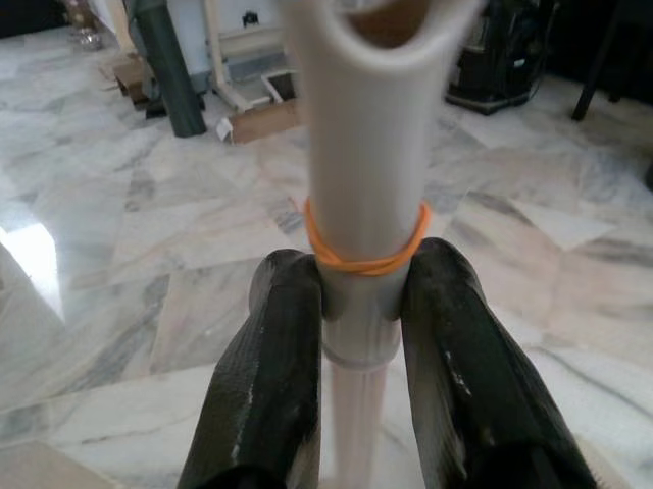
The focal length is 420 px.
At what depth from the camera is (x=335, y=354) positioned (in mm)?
104

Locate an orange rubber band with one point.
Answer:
[366,267]

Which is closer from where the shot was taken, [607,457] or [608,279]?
[607,457]

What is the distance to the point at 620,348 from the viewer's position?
886 mm

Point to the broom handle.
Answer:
(361, 153)

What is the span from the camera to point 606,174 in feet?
4.443

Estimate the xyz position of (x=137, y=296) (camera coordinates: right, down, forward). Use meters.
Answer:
(-0.497, 0.142, 1.064)

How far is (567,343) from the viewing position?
2.958 feet

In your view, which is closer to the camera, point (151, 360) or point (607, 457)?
point (607, 457)

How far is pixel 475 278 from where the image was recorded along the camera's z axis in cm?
8.0

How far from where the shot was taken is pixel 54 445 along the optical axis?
2.650ft

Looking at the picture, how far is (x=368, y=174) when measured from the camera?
6.4cm

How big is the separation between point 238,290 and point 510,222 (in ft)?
2.582

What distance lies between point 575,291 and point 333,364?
1.076m

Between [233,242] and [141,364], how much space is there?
40.7 cm

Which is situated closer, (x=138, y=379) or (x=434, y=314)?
(x=434, y=314)

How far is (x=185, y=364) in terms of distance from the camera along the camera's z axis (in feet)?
3.008

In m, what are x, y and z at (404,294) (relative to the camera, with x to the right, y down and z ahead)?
(0.016, 0.011, 0.090)

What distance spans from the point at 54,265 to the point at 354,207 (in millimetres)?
1343
